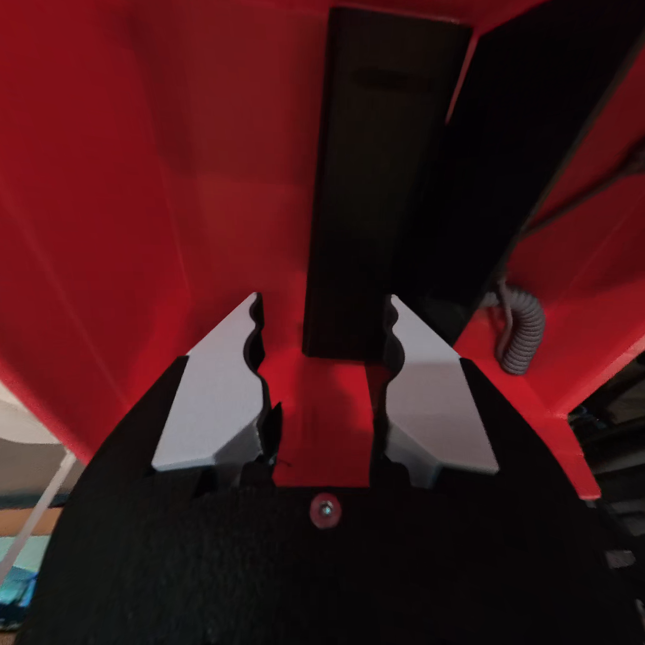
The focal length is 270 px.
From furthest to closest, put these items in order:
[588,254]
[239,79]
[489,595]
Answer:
[588,254]
[239,79]
[489,595]

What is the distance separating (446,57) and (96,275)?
15.4 cm

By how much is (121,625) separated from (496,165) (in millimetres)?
132

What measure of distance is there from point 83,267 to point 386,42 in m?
0.136

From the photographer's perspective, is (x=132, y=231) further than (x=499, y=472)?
Yes

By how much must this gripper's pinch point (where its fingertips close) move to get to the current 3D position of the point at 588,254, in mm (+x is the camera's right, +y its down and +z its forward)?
(167, -28, 18)

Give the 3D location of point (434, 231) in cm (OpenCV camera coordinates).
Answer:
(4.9, -4.0, 11.9)

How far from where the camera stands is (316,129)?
0.128 metres

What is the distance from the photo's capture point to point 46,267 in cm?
8.7

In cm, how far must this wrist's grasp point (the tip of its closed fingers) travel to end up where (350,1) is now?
11.3

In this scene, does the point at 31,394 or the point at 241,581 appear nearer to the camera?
the point at 241,581

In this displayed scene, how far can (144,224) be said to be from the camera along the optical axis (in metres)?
0.131

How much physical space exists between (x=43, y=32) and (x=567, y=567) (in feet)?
0.583

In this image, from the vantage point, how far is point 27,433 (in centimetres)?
28.0

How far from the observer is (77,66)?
8.9 centimetres

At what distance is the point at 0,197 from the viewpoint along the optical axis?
0.073 meters

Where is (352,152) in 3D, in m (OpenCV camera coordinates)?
(0.013, -0.073, 0.117)

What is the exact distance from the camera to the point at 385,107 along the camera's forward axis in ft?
0.351

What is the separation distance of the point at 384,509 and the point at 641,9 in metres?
0.108

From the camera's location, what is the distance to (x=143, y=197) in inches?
5.03

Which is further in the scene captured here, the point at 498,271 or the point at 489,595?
the point at 498,271

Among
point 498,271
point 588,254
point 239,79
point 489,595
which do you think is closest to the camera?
point 489,595

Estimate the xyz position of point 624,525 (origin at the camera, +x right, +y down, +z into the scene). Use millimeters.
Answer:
(956, 643, 857)

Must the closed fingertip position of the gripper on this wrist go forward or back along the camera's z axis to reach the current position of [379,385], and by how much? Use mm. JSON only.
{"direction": "forward", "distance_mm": 32}

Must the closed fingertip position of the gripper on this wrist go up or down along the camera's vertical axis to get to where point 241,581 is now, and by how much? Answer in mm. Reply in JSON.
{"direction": "down", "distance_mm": 55}

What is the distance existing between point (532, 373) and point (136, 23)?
12.04 inches

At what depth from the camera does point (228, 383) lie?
81 millimetres
